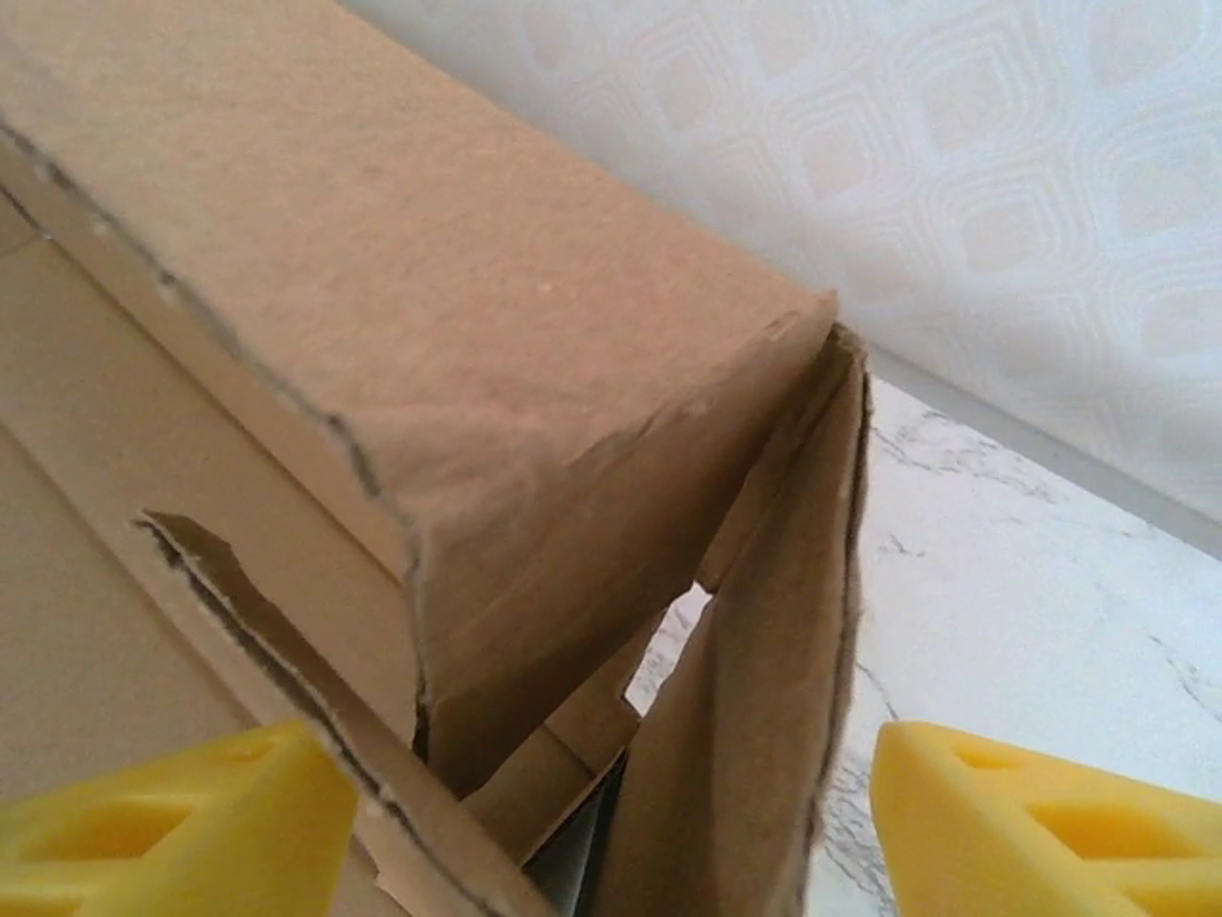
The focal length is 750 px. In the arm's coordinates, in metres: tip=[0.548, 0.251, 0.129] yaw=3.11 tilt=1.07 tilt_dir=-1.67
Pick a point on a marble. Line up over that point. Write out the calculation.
Marble: at (1037, 619)
Spot straight below the gripper: (559, 877)
Error right in the picture ≈ 0.146 m
Error up in the picture ≈ 0.075 m
Picture right, in the arm's axes = (cos(yaw), sin(yaw)) = (cos(3.11), sin(3.11)) = (-1.000, 0.032)
Picture up, in the arm's axes = (-sin(yaw), cos(yaw)) = (-0.032, -1.000)
Move = error right * picture right + error up * picture up = 0.146 * (-1.000, 0.032) + 0.075 * (-0.032, -1.000) = (-0.148, -0.070) m
New position = tip + move = (0.548, 0.251) + (-0.148, -0.070) = (0.400, 0.181) m
Distance to move = sqrt((-0.148)^2 + (-0.070)^2) = 0.164 m
Lined up to begin with (within 0.02 m)? 0.164 >= 0.02, so no
